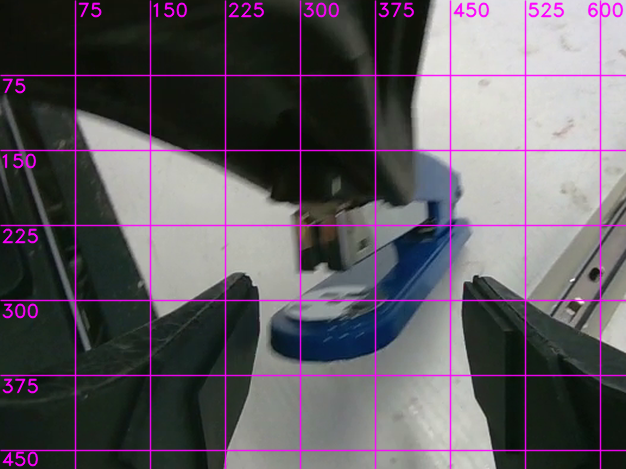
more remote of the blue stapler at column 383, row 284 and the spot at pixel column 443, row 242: spot at pixel column 443, row 242
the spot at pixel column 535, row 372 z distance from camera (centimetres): 8.4
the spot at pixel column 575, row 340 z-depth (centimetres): 8.9
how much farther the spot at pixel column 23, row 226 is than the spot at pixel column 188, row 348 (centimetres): 19.9
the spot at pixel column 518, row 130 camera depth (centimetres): 30.6
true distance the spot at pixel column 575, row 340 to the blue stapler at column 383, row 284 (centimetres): 7.5
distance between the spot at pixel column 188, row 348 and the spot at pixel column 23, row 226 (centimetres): 24.0
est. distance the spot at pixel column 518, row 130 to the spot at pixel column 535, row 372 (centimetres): 25.5
